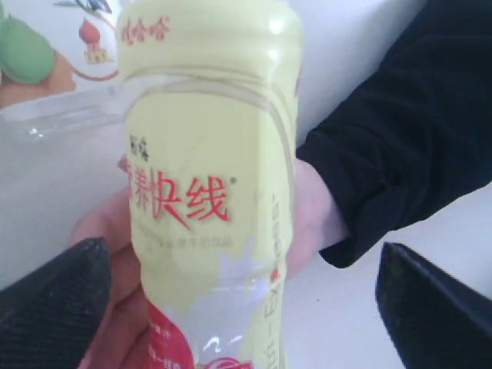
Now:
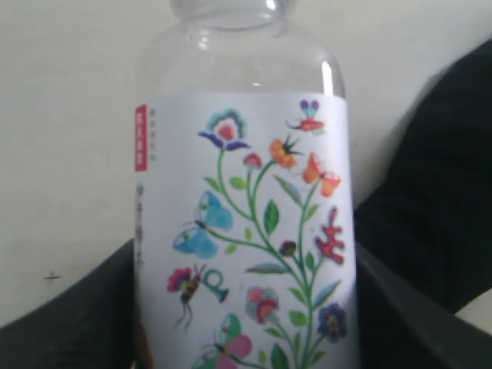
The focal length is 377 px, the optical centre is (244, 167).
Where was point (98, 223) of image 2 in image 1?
[15, 153]
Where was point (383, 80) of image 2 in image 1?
out of view
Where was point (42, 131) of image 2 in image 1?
out of view
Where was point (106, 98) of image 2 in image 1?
out of view
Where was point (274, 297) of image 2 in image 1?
moved
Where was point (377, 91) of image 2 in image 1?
out of view
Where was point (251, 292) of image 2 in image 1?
moved
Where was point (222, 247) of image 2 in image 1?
moved
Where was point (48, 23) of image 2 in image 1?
out of view
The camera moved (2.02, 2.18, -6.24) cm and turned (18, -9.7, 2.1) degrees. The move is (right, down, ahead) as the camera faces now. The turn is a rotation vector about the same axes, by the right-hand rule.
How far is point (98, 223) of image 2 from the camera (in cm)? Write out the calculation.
Same point in image 1: (15, 153)
Lens distortion: small
With the camera's turn undone = (15, 153) rotated by (-18, 9.7, -2.1) degrees = (90, 278)
Disparity in y = 278 − 223 = 55 px
Pixels from centre = 278 − 167 = 111 px
Depth = (focal length × move down − pixels from centre × move ahead) ÷ disparity = (377 × 2.18 − 111 × (-6.24)) ÷ 55 = (821.86 − (-692.64)) ÷ 55 = 1514.5 ÷ 55 = 27.5 cm
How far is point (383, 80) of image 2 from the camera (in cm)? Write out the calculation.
Same point in image 1: out of view, so can't triangulate
Depth ≈ 40.2 cm
